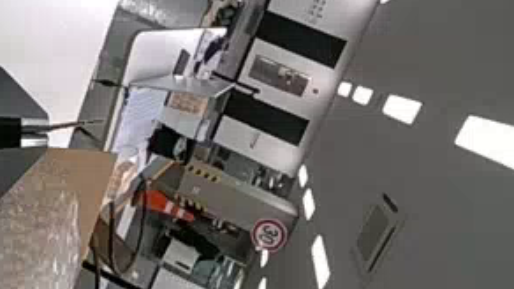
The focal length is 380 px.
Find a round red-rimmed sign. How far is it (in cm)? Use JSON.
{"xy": [270, 235], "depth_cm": 520.0}
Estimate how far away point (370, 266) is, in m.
3.840
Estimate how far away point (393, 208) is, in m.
3.879
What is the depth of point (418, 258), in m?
3.076
